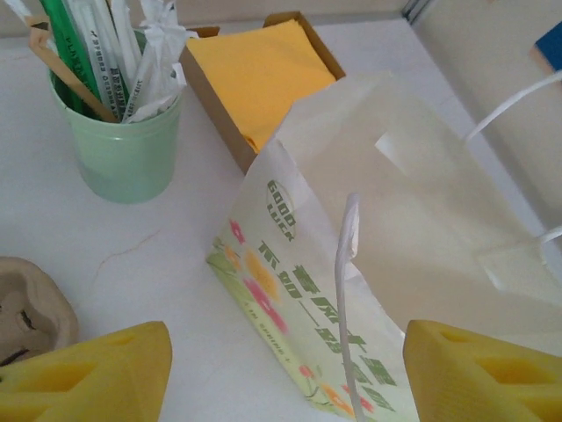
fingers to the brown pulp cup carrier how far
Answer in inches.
Around 11.0in.
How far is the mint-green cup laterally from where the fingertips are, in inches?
5.7in left.
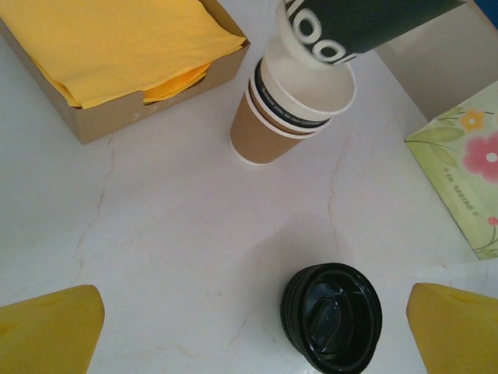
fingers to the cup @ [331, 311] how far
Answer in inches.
Around 8.6in.
